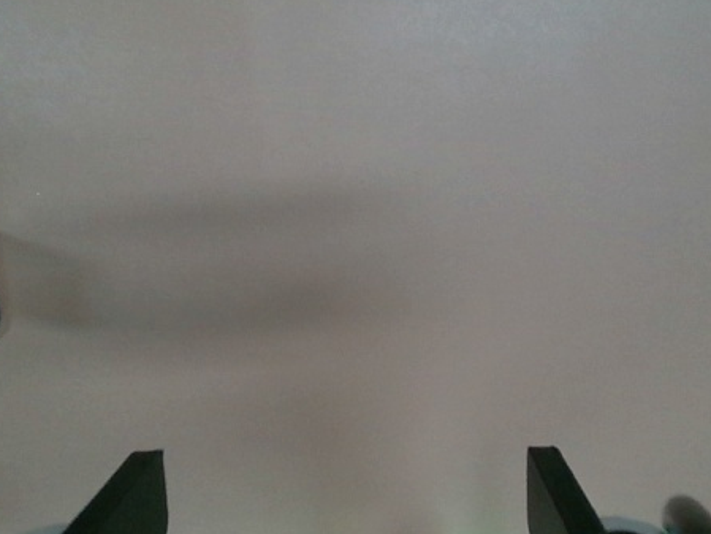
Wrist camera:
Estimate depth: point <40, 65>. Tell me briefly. Measured from the camera, point <40, 65> is 577 millimeters away.
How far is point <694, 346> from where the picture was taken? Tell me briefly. Point <694, 346> sits 617 millimeters from the camera.
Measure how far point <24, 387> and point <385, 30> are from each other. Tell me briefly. Measured point to point, point <24, 387> and point <385, 30> are 527 millimeters apart.
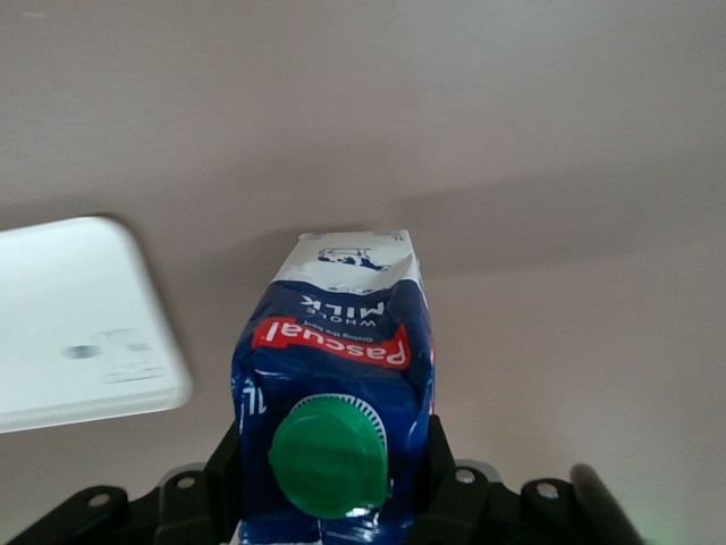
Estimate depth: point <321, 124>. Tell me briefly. Measured from the camera, point <321, 124> is 362 millimeters away.
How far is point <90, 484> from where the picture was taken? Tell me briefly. Point <90, 484> sits 531 millimeters from the camera.
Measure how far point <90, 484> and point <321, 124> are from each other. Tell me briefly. Measured point to point, point <90, 484> and point <321, 124> are 513 millimeters apart.
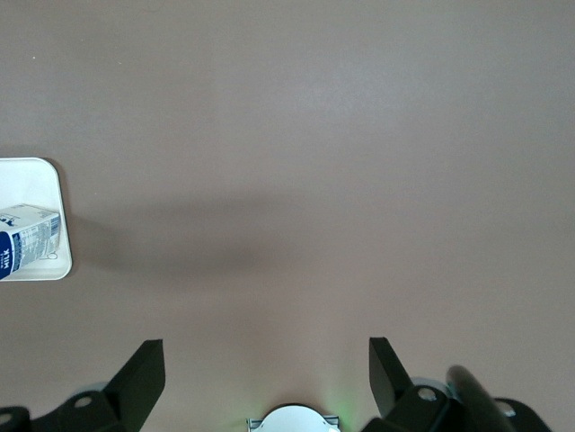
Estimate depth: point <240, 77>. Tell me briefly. Measured from the camera, point <240, 77> is 558 millimeters away.
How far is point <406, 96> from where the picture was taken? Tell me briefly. Point <406, 96> sits 562 millimeters from the camera.
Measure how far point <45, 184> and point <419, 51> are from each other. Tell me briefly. Measured point to point, point <45, 184> and point <419, 51> are 661 millimeters apart.
